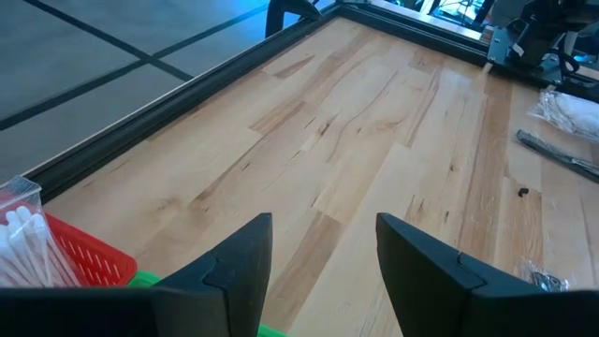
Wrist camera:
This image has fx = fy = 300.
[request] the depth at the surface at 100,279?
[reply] about 19.2 cm
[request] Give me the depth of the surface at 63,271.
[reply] about 18.0 cm
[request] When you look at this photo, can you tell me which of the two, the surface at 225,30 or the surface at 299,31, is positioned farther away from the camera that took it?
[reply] the surface at 225,30
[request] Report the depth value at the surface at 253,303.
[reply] about 7.7 cm
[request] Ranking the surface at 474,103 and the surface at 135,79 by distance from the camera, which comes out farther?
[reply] the surface at 135,79
